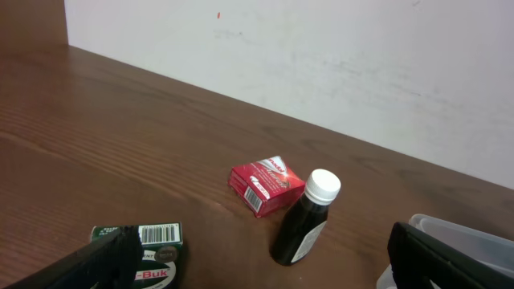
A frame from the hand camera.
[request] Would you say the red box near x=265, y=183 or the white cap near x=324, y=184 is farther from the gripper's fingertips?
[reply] red box
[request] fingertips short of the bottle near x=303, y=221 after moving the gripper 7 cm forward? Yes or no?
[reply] yes
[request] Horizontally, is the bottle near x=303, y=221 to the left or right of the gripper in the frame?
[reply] right
